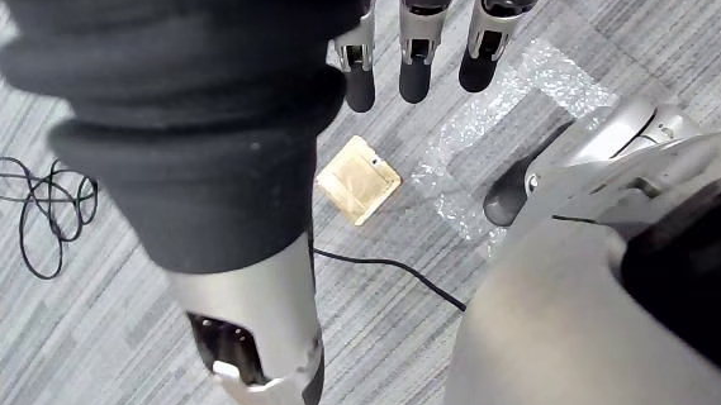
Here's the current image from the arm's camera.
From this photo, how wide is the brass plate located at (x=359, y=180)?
10.3 centimeters
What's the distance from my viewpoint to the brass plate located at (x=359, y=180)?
59.7 centimeters
